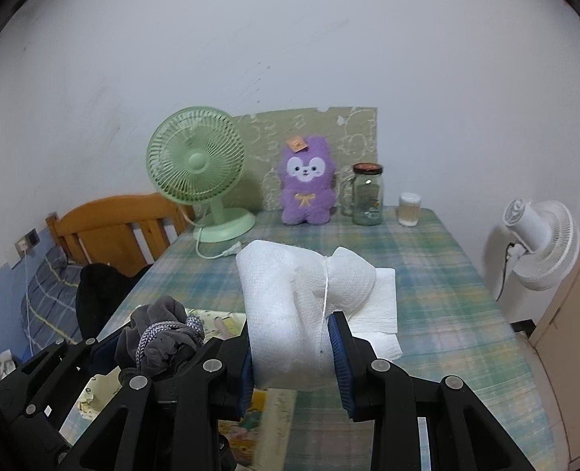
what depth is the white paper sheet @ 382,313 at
12.6 cm
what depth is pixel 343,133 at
60.3 cm
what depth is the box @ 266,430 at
13.3 cm
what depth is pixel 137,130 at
64.1 cm
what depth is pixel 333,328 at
9.6 cm
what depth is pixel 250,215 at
66.9 cm
